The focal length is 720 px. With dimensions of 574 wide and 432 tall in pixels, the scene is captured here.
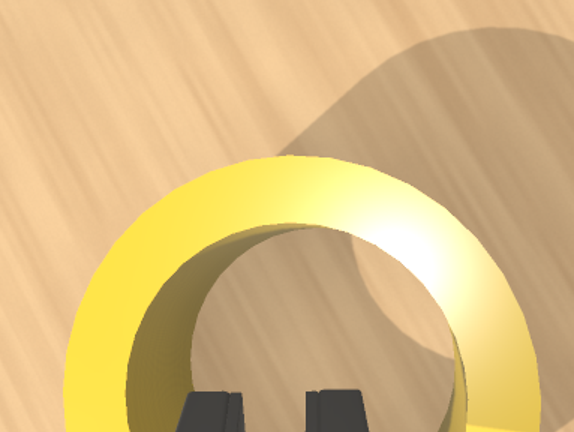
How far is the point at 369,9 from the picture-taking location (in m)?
0.206

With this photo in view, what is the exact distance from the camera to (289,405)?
205mm

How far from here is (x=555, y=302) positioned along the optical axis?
194mm

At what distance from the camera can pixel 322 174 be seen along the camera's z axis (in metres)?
0.158

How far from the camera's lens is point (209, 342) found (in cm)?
21.0

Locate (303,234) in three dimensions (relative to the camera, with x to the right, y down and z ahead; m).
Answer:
(0.005, 0.005, 0.207)

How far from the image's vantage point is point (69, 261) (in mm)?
219

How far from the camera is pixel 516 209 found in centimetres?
19.7

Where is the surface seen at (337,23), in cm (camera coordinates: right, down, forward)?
(1.5, -5.6, 20.7)

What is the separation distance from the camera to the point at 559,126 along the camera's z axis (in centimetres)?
19.5

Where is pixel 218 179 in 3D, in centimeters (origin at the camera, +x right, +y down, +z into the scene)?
(-1.6, -0.8, 16.2)

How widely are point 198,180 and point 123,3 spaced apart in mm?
85

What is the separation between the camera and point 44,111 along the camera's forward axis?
22.2 cm
